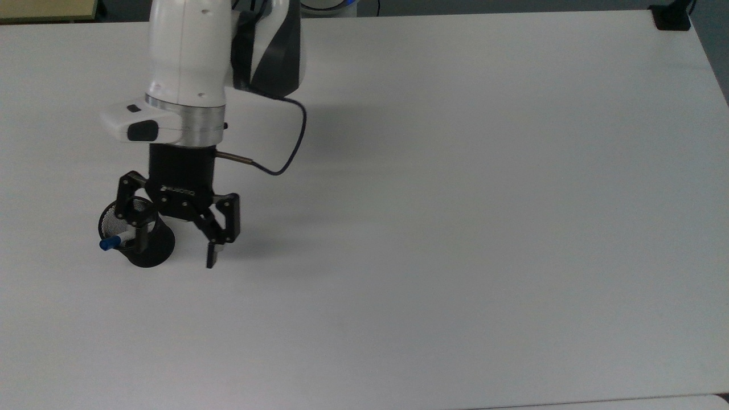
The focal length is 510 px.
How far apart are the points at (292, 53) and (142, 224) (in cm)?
28.6
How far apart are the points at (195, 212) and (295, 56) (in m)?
0.227
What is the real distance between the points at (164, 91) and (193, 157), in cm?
7.9
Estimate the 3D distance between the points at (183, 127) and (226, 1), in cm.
14.2
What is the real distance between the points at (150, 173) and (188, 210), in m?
0.062
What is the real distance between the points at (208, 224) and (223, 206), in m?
0.034
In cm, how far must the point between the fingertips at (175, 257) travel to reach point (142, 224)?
6.0
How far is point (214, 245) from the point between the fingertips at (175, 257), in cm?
6.2
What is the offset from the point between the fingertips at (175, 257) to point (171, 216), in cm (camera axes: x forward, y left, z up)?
-3.4, -0.8, 5.5
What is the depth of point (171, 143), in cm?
57.4
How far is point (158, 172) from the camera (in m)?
0.585
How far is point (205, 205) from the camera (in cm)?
62.2
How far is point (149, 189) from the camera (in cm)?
61.9
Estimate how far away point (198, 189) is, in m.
0.613
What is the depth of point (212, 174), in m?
0.616
